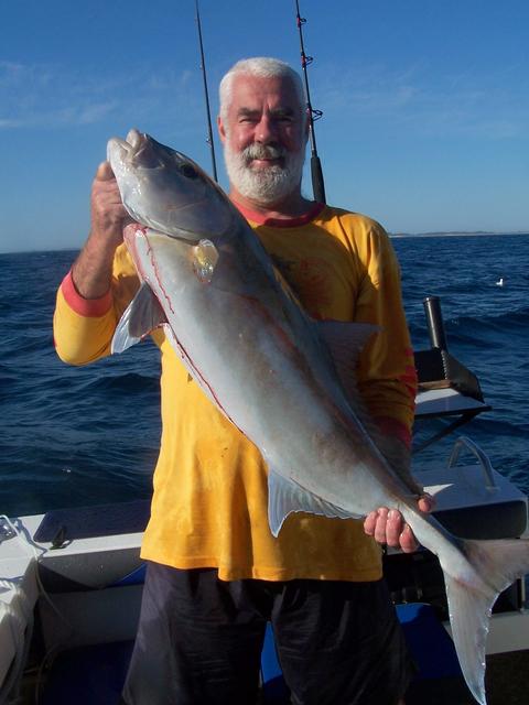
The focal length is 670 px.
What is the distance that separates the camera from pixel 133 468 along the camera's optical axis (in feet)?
24.0

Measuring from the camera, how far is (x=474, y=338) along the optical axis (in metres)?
14.4

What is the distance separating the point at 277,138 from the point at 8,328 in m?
16.0

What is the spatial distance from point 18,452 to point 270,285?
6549 mm

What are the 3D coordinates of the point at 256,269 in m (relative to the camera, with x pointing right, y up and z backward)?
(-0.03, 0.26, -2.04)

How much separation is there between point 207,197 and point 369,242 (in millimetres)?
697

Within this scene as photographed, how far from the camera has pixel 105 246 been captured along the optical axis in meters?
2.08

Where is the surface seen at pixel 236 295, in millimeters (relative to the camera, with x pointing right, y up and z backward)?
(-84, 171, -1999)

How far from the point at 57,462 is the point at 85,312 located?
573cm

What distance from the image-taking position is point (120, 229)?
6.77ft

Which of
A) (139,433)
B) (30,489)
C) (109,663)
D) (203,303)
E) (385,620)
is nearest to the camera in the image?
(203,303)

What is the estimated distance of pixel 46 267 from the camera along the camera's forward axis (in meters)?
51.0

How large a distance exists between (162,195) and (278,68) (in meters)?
0.81

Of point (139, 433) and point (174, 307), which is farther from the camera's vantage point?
point (139, 433)

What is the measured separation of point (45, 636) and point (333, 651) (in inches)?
76.5

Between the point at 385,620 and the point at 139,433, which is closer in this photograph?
the point at 385,620

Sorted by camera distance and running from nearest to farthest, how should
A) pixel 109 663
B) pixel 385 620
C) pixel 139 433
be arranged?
1. pixel 385 620
2. pixel 109 663
3. pixel 139 433

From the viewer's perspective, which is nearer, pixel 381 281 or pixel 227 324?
pixel 227 324

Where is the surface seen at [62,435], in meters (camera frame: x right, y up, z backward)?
(-2.55, -1.05, -8.39)

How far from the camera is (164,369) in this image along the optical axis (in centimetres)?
244

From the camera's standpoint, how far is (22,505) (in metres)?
6.64

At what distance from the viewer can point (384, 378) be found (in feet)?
7.92

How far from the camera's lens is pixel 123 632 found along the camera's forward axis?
3635 millimetres
